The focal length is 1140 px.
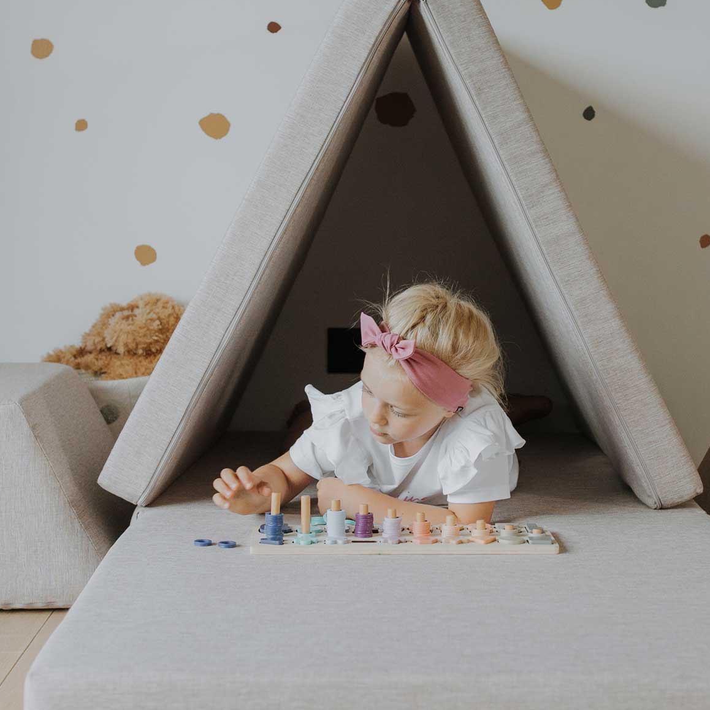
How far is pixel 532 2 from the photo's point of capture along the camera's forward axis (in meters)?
2.52

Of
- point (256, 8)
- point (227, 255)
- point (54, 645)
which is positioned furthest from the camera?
point (256, 8)

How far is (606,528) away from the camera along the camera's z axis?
5.87ft

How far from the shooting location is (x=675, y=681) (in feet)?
4.08

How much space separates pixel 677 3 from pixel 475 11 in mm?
1024

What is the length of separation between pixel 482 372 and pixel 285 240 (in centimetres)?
39

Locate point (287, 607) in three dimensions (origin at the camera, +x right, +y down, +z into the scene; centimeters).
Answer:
(-8, 31, 145)

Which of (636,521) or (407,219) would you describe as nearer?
(636,521)

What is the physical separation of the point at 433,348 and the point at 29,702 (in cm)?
80

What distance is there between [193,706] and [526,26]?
178 centimetres

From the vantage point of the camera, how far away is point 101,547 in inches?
77.4

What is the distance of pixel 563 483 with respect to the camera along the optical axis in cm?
211

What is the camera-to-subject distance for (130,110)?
102 inches

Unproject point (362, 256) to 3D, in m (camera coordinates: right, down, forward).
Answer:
(0.02, -0.23, 2.66)

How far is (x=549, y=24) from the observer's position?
8.28 ft

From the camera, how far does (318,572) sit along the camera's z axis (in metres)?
1.60

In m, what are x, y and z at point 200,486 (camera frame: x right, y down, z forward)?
(-0.28, 0.24, 2.10)

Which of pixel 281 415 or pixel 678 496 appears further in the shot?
pixel 281 415

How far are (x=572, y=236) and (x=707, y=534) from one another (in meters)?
0.51

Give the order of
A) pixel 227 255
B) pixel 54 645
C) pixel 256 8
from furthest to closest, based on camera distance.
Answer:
pixel 256 8 → pixel 227 255 → pixel 54 645

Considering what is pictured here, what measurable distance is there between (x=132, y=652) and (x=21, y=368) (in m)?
1.10

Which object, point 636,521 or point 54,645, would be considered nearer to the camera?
point 54,645

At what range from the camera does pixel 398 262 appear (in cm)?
266
